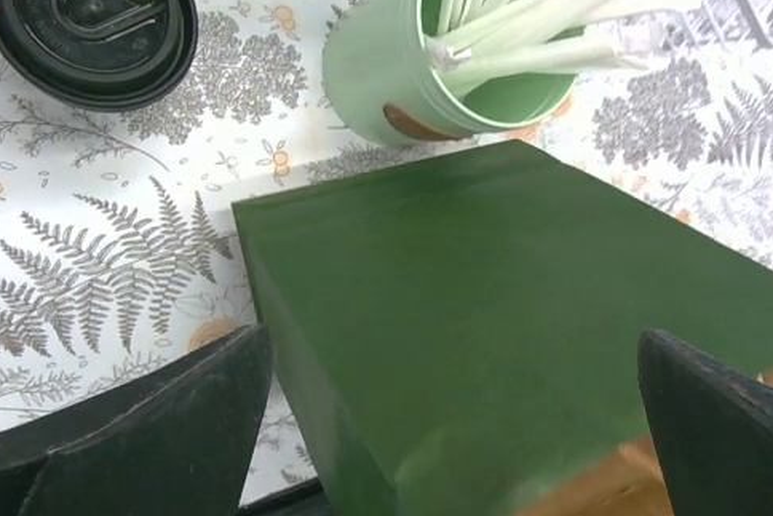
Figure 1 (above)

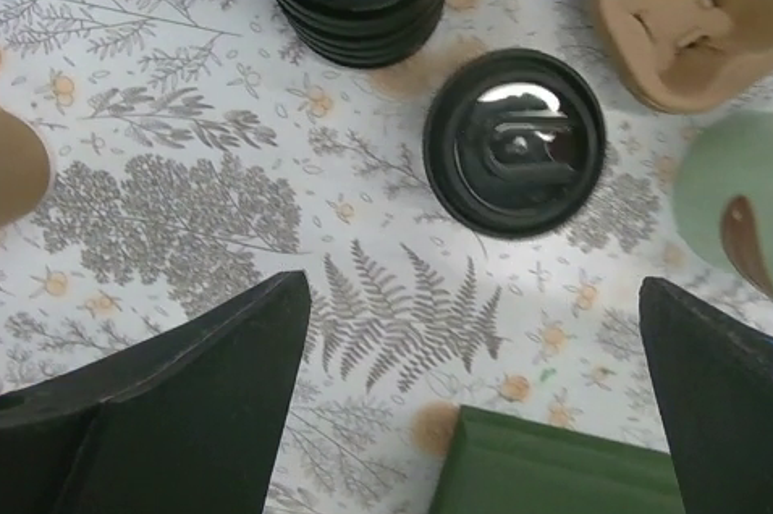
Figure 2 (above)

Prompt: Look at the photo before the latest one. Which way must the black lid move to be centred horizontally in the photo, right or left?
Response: right

